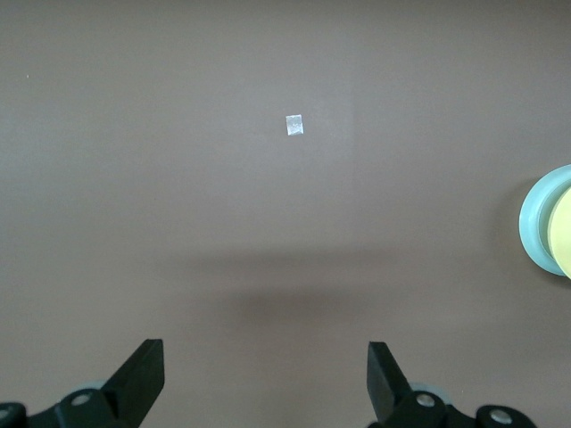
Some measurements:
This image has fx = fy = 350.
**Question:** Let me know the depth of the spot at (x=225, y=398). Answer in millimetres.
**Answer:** 589 mm.

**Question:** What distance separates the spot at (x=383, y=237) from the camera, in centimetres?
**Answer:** 55 cm.

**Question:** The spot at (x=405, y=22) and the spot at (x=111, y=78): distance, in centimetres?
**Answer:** 46 cm.

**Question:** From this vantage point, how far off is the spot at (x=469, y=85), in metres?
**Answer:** 0.53 m.

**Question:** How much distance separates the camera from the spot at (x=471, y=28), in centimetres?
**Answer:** 52 cm.

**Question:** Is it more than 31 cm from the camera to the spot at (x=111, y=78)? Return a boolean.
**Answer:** True

